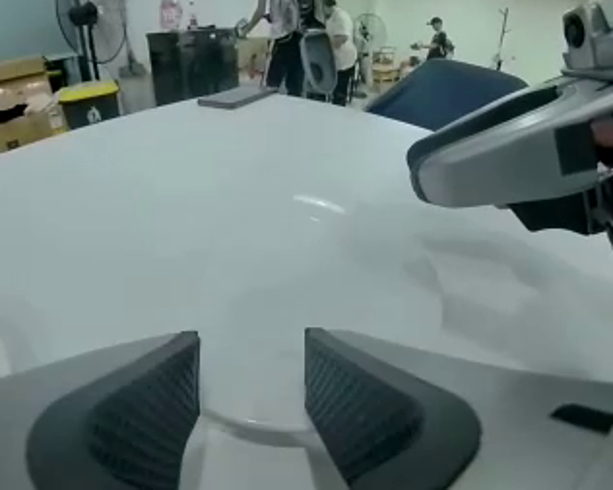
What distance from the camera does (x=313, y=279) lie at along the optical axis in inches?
6.45

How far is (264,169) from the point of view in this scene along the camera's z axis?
25.9cm

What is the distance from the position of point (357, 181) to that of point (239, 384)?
0.646 feet

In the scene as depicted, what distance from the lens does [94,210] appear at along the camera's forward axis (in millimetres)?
186

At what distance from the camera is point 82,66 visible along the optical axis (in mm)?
1818

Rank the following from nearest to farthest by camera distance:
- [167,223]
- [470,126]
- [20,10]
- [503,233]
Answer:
[470,126] < [167,223] < [503,233] < [20,10]

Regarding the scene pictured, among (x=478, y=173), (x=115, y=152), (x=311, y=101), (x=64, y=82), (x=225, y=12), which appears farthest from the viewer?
(x=225, y=12)

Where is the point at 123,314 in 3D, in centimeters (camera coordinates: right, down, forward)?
(-8.8, 3.8, 12.8)

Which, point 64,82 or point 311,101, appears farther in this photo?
point 64,82

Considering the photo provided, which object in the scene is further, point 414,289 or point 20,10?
point 20,10

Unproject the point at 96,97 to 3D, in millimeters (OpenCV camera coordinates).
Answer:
(-1286, -888, 1353)

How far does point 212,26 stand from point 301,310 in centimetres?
264.3

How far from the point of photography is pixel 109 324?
0.122 metres

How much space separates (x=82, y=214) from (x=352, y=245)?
198mm

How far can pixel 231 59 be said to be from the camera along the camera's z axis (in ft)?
6.638

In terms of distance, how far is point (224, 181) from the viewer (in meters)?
0.235

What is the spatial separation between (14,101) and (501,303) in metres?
2.415

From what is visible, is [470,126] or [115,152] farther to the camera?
[115,152]

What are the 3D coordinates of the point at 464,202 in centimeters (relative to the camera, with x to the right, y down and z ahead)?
(7.0, -1.7, 12.5)

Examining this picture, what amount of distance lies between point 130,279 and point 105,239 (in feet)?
0.152

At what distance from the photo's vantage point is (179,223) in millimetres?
187

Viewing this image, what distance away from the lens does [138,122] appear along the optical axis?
1.119ft

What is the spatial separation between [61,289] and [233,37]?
98.51 inches
